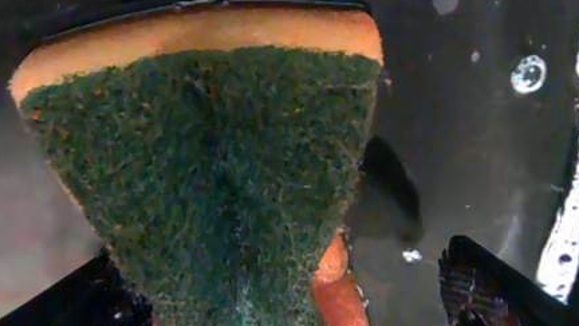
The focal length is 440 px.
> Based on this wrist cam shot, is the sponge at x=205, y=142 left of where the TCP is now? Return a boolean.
True
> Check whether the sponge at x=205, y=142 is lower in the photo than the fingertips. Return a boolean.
False
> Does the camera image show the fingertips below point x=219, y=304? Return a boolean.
False
